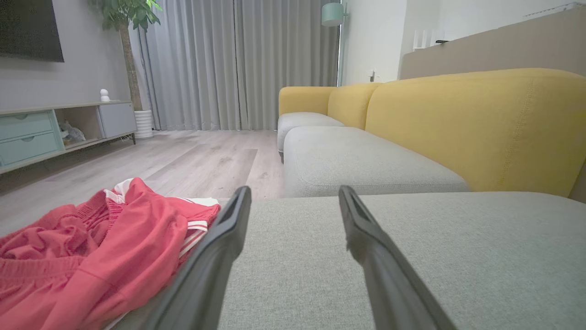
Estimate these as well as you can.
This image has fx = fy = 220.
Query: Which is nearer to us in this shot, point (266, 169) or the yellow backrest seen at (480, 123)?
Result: The yellow backrest seen at (480, 123)
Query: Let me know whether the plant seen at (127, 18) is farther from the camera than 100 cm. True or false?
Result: True
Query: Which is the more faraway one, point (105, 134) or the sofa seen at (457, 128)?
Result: Point (105, 134)
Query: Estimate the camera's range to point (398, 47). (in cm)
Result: ~173.0 cm
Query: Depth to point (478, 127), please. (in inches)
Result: ~28.2 in
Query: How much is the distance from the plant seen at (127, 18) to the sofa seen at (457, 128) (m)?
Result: ~3.474 m
